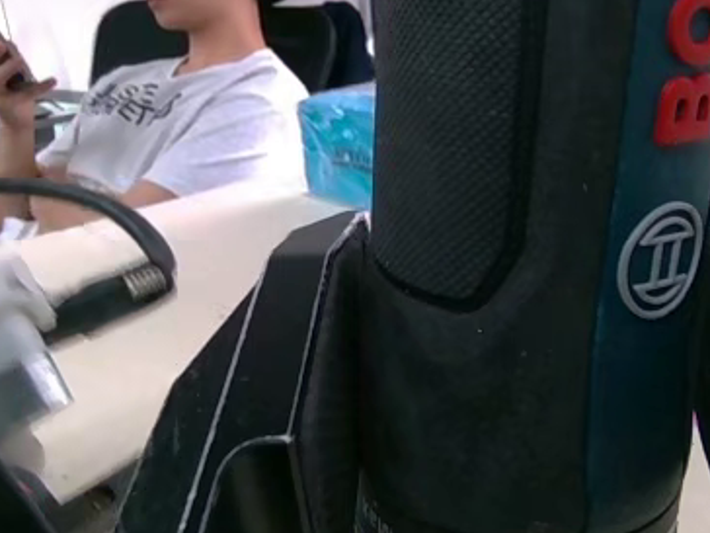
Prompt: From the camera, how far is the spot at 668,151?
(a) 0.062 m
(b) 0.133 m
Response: (a)

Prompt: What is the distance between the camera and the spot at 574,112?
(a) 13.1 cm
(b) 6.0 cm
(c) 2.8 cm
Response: (b)

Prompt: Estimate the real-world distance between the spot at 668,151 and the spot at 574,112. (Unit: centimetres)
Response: 0.9 cm

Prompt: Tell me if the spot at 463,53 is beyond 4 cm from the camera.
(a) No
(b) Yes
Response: (b)

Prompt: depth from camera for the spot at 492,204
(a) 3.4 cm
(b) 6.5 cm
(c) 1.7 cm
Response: (b)

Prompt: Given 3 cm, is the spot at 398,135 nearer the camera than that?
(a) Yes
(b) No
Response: (b)

